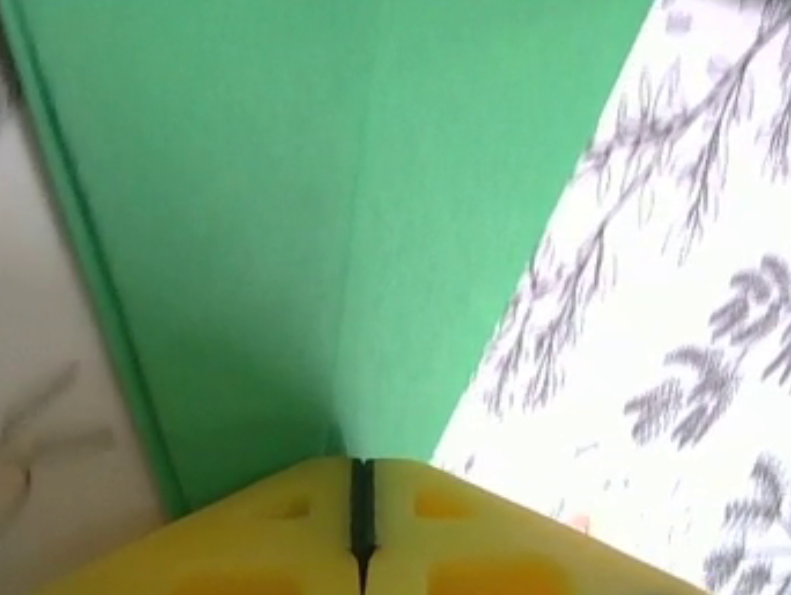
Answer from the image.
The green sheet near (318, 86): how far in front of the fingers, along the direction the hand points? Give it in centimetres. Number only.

0.8

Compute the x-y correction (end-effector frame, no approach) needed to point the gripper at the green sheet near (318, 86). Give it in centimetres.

0.4 left and 4.3 up

